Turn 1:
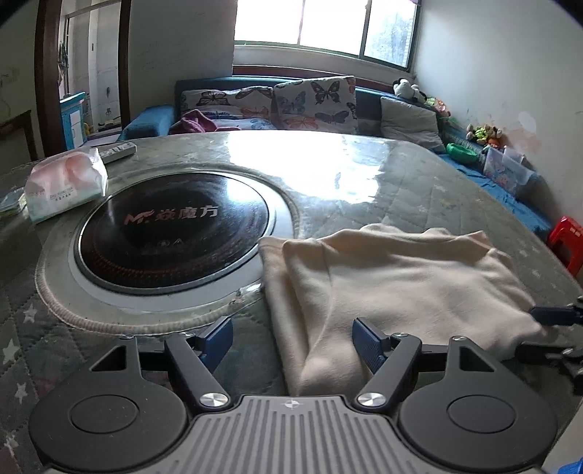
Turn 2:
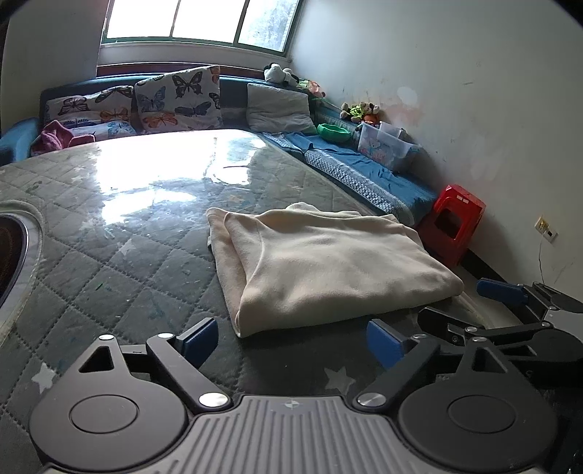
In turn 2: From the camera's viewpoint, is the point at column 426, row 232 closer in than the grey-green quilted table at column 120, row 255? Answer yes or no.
no
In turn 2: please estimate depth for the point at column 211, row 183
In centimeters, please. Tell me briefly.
Somewhere near 37.5 cm.
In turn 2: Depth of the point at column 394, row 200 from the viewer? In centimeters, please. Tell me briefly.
Around 142.7 cm.
